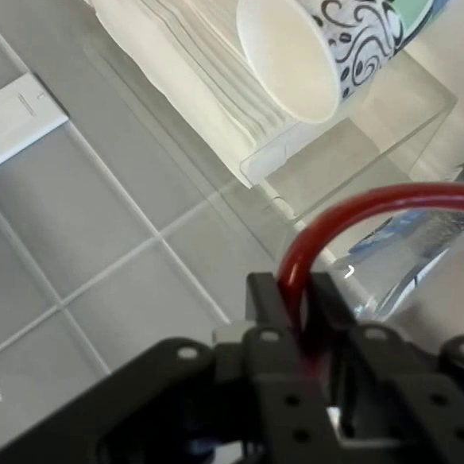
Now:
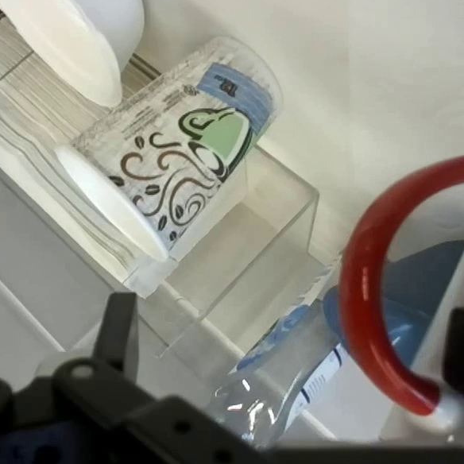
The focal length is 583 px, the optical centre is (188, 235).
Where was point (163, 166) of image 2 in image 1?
[358, 18]
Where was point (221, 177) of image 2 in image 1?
[396, 48]
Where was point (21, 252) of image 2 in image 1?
[122, 133]
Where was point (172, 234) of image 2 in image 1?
[345, 91]
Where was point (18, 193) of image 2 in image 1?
[125, 77]
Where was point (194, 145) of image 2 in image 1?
[386, 6]
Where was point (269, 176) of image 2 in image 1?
[400, 83]
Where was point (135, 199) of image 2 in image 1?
[330, 42]
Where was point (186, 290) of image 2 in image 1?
[284, 191]
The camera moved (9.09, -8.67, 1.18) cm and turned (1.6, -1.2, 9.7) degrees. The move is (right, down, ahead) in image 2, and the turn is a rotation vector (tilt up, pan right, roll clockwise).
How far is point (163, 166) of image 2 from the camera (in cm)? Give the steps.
Same point in image 1: (358, 18)
Lens distortion: small
Without the rotation = (358, 18) rotated by (-1.6, 1.2, -9.7) degrees = (332, 9)
Disparity in x = 332 - 163 = 169 px
Pixels from centre = 332 - 188 = 144 px
Depth = (focal length × move right - pixels from centre × move ahead) / disparity = (583 × 9.09 - 144 × 1.18) / 169 = (5299.47 - 169.92) / 169 = 5129.55 / 169 = 30.4 cm
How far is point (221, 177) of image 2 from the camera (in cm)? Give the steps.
Same point in image 1: (396, 48)
Lens distortion: small
Without the rotation = (396, 48) rotated by (-1.6, 1.2, -9.7) degrees = (375, 31)
Disparity in x = 375 - 221 = 154 px
Pixels from centre = 375 - 188 = 187 px
Depth = (focal length × move right - pixels from centre × move ahead) / disparity = (583 × 9.09 - 187 × 1.18) / 154 = (5299.47 - 220.66) / 154 = 5078.81 / 154 = 33.0 cm
